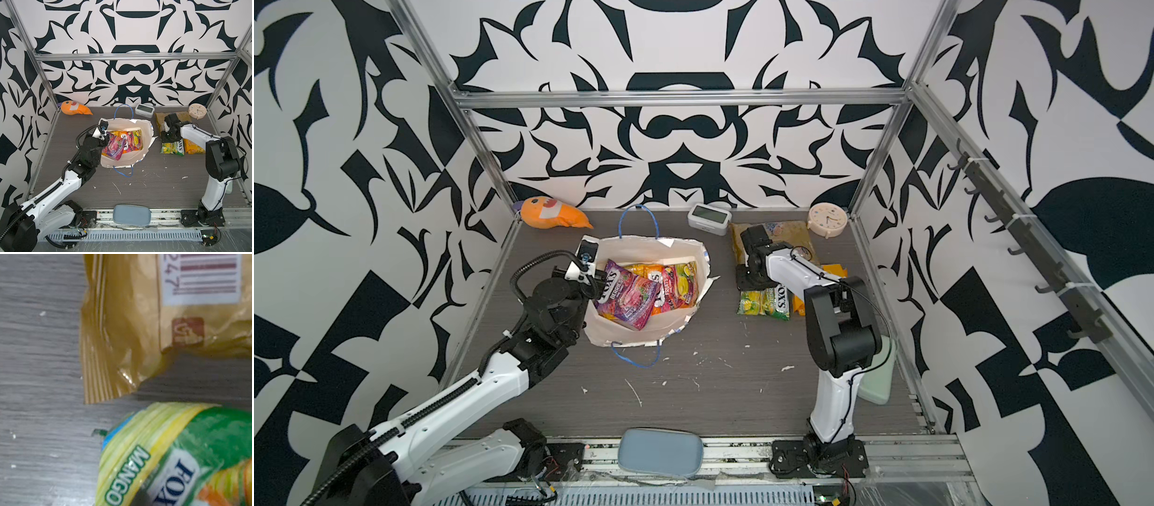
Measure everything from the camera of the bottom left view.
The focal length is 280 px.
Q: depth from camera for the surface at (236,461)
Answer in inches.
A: 3.3 inches
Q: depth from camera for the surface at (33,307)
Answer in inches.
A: 5.4 inches
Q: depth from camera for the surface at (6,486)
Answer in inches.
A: 6.0 inches
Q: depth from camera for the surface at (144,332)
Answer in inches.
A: 3.6 inches
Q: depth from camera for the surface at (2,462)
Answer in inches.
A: 5.9 inches
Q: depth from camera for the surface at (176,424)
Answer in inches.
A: 3.8 inches
